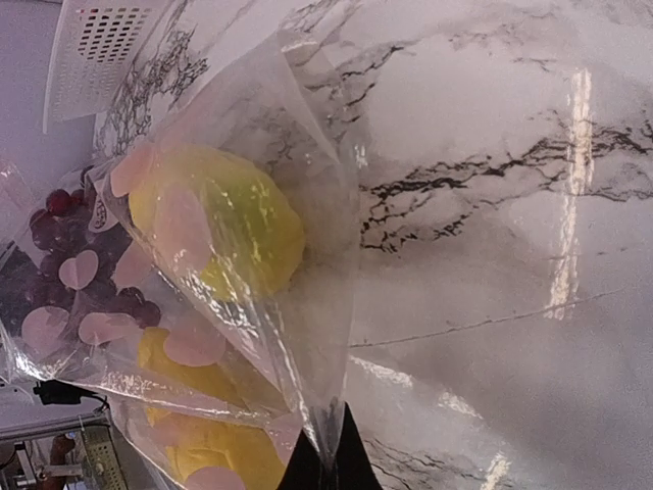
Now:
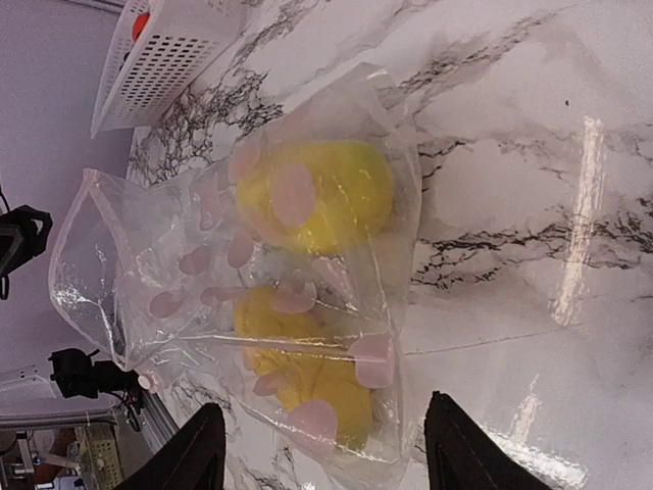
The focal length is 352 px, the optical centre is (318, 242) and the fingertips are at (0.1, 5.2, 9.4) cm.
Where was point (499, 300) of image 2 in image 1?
[472, 264]
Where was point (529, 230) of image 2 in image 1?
[507, 152]
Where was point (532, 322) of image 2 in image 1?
[525, 294]
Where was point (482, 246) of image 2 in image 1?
[439, 184]
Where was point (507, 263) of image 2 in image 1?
[480, 206]
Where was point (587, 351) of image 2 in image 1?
[616, 337]
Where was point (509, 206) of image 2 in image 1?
[473, 122]
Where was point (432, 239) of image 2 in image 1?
[370, 184]
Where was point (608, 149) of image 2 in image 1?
[611, 23]
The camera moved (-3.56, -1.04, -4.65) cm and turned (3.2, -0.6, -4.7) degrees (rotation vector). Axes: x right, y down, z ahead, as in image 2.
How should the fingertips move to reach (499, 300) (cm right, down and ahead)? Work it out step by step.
In image 1: (472, 264)
Lens distortion: too large to triangulate
Depth ≈ 14.0 cm
Right of the camera ≈ 8.0 cm
Down from the camera ≈ 2.6 cm
Offset = (right, down, depth) - fingertips = (8.0, 2.6, 14.0) - (0.1, 5.2, 9.4) = (7.9, -2.6, 4.6) cm
Would the fingertips close on that exact spot? no
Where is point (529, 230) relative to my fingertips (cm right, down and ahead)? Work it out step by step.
In image 1: (507, 152)
Lens distortion: too large to triangulate
Depth ≈ 13.2 cm
Right of the camera ≈ 9.0 cm
Down from the camera ≈ -0.5 cm
Offset = (right, down, depth) - fingertips = (9.0, -0.5, 13.2) - (0.1, 5.2, 9.4) = (8.9, -5.7, 3.8) cm
Would the fingertips close on that exact spot? no
